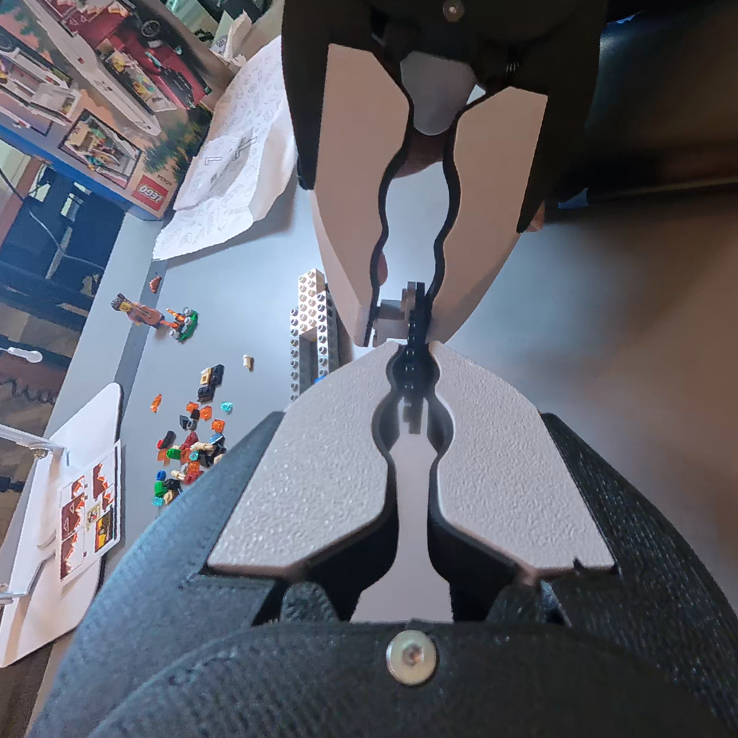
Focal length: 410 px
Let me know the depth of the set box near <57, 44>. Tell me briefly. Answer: Approximately 463mm.
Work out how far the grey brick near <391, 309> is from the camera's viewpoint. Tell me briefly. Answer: The camera is 151mm from the grey brick near <391, 309>.
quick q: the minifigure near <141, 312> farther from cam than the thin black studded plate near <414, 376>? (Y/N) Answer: Y
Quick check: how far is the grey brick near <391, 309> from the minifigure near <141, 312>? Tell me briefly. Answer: Around 358mm.
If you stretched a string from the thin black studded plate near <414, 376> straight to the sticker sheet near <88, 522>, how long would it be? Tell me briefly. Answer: About 380mm.
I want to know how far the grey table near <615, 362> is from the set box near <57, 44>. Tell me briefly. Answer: They're about 608mm apart.
